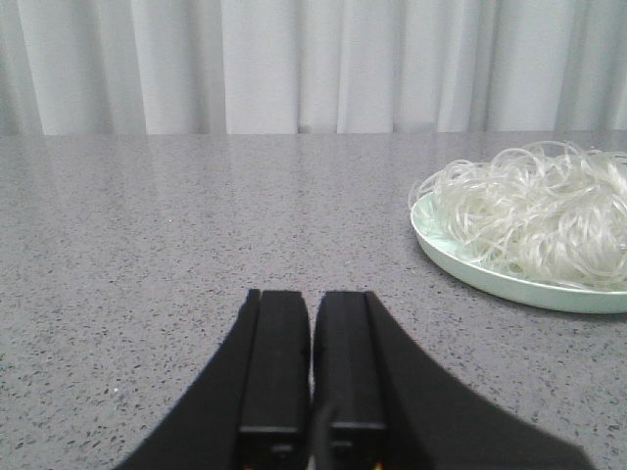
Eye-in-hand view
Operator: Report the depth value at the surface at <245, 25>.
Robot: 646 millimetres, roughly.
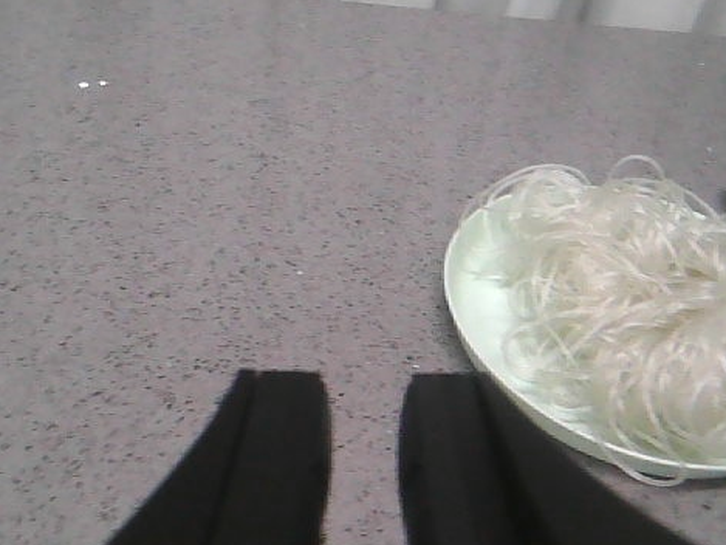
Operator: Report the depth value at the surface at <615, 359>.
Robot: 294 millimetres, roughly.
